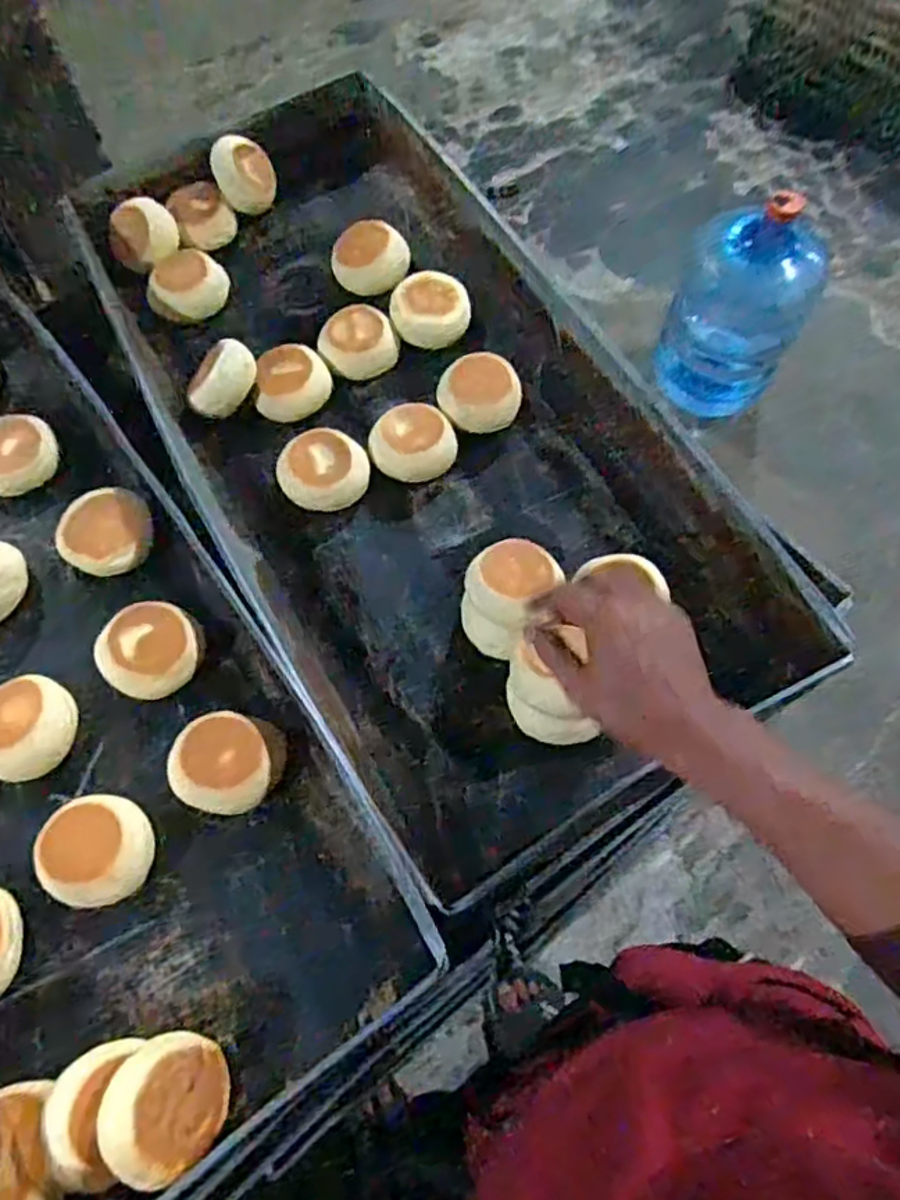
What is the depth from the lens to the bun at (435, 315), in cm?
78.7
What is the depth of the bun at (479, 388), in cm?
74.2
